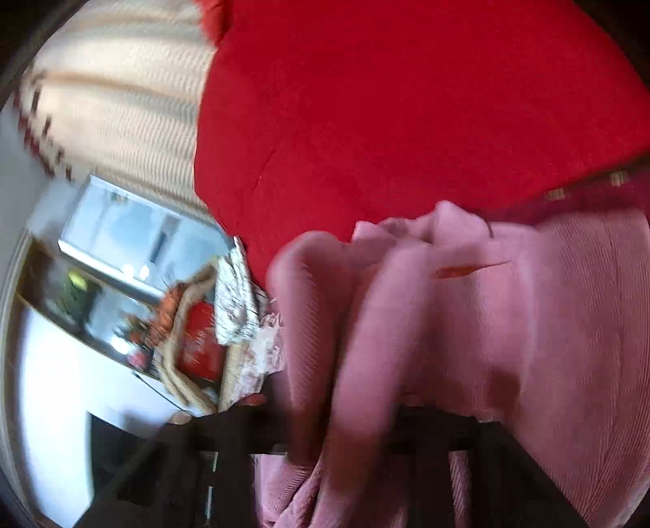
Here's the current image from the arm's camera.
real distance pixel (139, 204) to pixel (424, 142): 1.43m
pixel (424, 142) camera distance: 0.20m
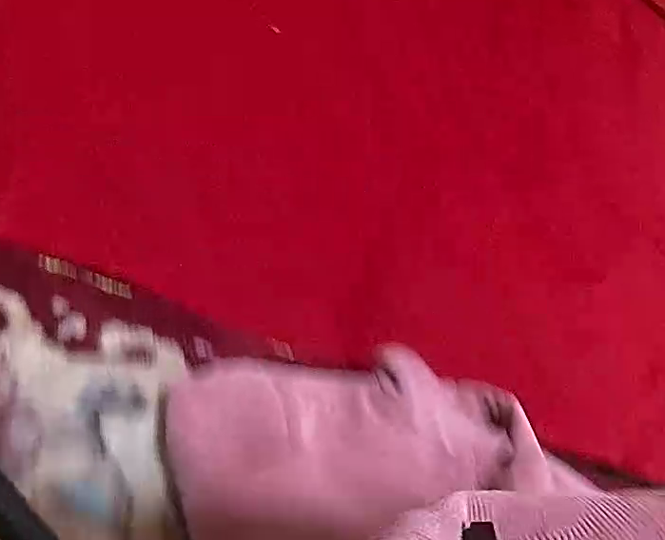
real distance pixel (585, 279) to pixel (29, 182): 0.51m
pixel (29, 182) camera distance: 0.38m
